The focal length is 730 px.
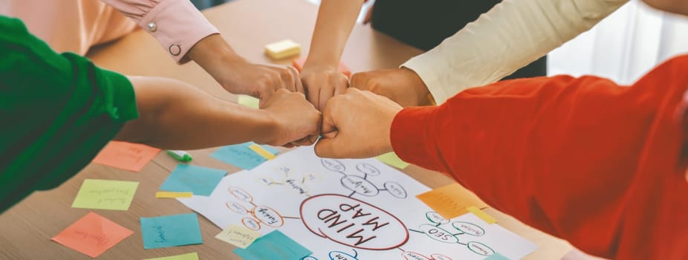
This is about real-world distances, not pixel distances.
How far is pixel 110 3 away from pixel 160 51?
0.73 feet

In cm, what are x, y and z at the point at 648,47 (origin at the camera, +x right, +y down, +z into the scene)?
(103, -28, 246)

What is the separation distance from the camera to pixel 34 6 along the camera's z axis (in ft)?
4.21

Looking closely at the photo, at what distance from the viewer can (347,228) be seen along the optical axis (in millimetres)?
958

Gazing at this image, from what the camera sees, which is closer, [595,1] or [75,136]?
[75,136]

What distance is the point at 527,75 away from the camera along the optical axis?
1.45 m

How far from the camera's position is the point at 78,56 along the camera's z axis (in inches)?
26.7

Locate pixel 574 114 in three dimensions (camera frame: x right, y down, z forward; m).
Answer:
(0.21, -0.01, 0.67)

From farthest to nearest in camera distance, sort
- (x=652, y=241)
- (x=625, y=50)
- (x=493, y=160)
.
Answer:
(x=625, y=50), (x=493, y=160), (x=652, y=241)

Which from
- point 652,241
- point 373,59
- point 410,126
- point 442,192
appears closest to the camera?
point 652,241

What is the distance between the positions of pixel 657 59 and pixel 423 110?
1862 millimetres

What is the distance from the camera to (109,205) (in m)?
0.99

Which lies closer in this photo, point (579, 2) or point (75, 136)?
point (75, 136)

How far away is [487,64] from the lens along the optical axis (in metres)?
1.19

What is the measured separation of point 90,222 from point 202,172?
179mm

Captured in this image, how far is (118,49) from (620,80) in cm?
182

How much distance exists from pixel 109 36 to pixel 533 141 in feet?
3.31

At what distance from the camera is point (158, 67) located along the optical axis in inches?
54.0

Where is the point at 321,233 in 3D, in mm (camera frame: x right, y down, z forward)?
(-30, 135, 947)

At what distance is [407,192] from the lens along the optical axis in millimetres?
1042

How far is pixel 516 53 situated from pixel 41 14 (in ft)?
2.74

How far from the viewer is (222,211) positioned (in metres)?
0.98

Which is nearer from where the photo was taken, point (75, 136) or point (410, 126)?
point (75, 136)
